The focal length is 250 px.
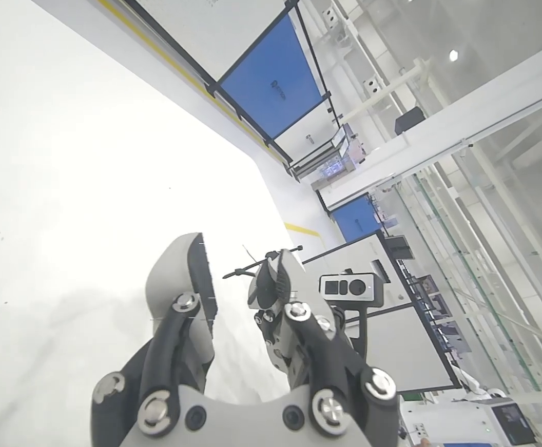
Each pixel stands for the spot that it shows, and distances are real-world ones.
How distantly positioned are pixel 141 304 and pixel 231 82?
2856 mm

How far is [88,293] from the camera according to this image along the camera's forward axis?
0.169m

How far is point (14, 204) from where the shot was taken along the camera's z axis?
0.508ft

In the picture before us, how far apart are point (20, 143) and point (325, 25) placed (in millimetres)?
5124

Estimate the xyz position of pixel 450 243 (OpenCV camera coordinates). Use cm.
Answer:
(296.9, 35.0, 421.3)

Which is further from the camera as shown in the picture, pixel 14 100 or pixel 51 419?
pixel 14 100

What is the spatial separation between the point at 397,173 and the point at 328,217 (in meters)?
1.274

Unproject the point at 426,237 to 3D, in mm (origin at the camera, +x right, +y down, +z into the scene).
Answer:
(2659, 257, 4336)

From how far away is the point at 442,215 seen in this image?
14.030 ft

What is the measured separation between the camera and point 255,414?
0.055 metres

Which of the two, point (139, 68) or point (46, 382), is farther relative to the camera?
point (139, 68)

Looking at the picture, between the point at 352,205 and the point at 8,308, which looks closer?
the point at 8,308

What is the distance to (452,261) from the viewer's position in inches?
164.41

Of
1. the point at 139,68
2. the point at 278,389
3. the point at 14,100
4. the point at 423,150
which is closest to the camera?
the point at 14,100

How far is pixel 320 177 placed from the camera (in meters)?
4.465

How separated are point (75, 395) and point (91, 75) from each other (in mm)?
362

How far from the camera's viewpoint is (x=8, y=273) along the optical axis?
0.132 m

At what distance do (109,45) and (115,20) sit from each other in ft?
1.134

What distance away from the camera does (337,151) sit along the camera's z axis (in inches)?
155.57

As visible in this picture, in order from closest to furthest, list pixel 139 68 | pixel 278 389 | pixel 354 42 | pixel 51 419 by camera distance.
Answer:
pixel 51 419, pixel 278 389, pixel 139 68, pixel 354 42

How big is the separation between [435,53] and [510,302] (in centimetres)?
384.5

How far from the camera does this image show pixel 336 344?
7.6 cm

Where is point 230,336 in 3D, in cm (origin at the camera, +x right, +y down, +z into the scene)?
(-5.2, 14.7, 28.6)
